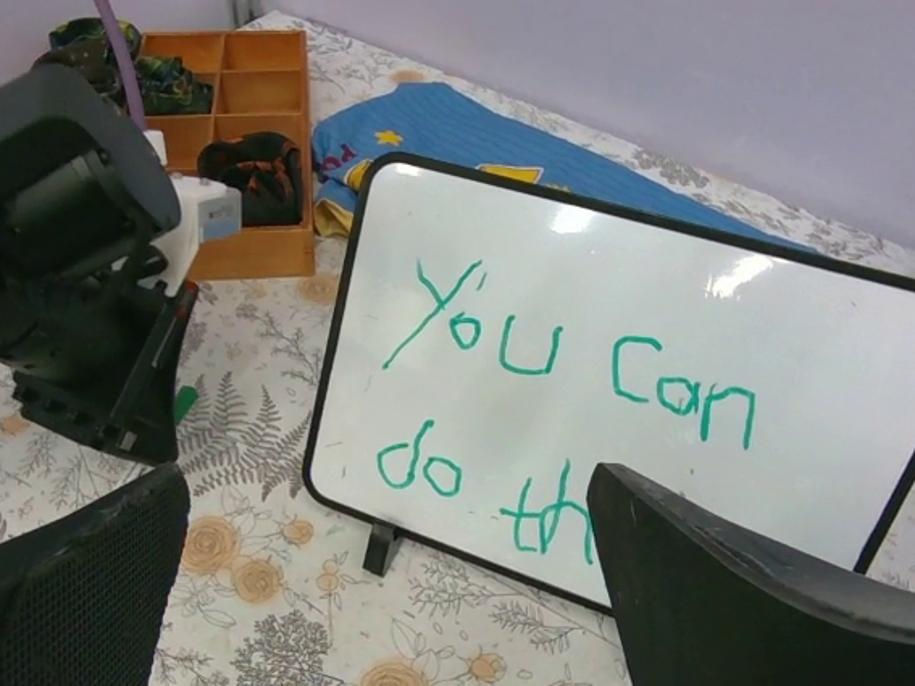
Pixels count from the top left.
Q1. Distance of the whiteboard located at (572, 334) from the gripper fingertips? (in centimetres)
A1. 23.1 cm

